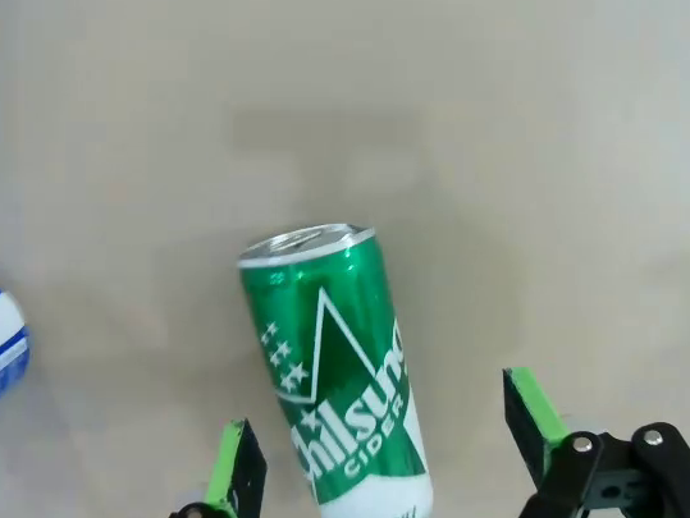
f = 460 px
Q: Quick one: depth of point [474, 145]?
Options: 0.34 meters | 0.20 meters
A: 0.20 meters
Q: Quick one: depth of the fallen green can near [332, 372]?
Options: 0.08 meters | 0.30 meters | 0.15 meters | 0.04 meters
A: 0.15 meters
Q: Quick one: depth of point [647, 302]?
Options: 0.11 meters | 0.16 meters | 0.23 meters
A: 0.23 meters
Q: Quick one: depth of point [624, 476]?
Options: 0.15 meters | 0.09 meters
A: 0.09 meters
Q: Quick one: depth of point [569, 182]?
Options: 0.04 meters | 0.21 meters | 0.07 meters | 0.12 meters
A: 0.21 meters
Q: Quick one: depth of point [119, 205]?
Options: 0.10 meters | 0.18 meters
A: 0.18 meters
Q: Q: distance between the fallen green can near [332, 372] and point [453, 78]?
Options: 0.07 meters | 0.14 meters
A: 0.14 meters
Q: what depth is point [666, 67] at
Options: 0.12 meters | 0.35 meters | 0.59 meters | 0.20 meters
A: 0.20 meters
